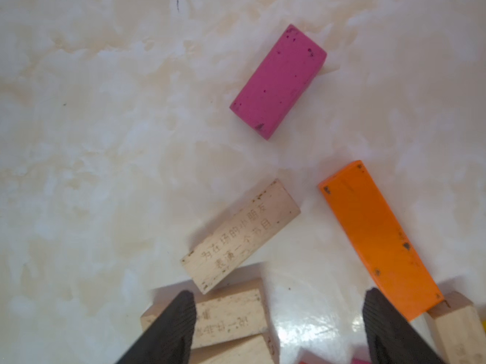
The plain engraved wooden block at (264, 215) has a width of one inch.
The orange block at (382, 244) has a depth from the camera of six inches.
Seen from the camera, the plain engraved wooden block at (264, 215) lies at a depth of six inches.
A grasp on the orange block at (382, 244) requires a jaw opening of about one inch.
